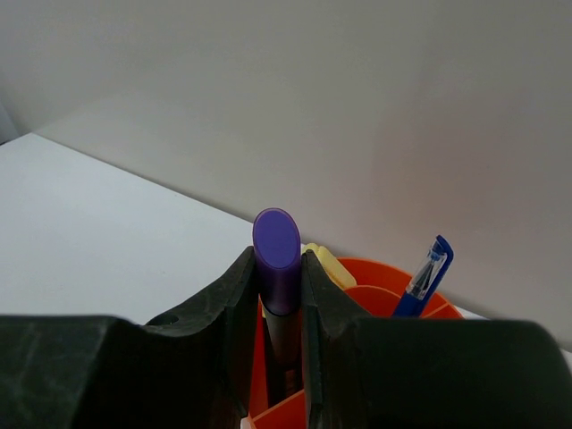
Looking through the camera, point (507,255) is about 0.29 m away.
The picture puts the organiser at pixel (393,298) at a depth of 0.21 m.
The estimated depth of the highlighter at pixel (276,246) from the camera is 0.12 m.
